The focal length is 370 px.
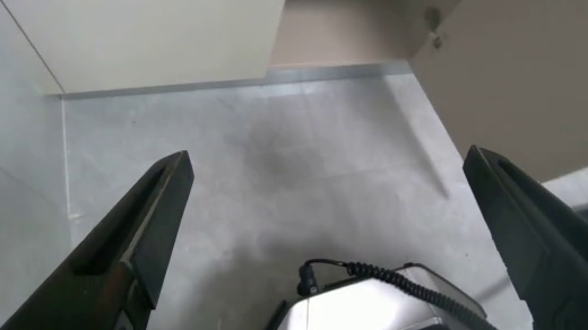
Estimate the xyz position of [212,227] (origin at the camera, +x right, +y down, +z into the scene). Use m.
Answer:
(-0.182, 0.140, 0.806)

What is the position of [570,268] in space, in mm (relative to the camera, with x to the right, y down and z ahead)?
(52, 20, 66)

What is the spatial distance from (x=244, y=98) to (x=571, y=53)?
2.224ft

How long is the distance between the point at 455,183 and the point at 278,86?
546mm

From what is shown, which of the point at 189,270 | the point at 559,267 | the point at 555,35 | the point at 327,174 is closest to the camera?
the point at 559,267

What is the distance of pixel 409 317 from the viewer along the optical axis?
1.969ft

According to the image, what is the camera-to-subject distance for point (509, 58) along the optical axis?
67.3 centimetres

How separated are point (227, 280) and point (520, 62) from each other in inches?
28.09

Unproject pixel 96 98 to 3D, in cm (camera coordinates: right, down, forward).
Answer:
(-45.1, -15.0, 84.2)

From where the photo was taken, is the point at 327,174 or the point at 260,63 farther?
the point at 327,174

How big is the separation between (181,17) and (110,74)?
195 millimetres

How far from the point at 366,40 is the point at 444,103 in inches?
9.70

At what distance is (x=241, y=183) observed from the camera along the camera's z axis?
85.8 centimetres

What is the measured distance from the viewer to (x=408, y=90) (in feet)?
3.51

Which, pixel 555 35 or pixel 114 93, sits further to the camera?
pixel 114 93

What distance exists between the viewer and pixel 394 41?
3.044 ft

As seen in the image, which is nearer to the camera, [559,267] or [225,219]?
[559,267]

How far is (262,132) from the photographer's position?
0.92 meters

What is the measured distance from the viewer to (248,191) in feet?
2.80

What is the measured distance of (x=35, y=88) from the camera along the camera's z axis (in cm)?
66.8

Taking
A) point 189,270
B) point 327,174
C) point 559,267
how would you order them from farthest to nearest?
point 327,174 > point 189,270 > point 559,267

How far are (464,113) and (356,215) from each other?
1.102 feet

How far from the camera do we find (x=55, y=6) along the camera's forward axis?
0.54 m
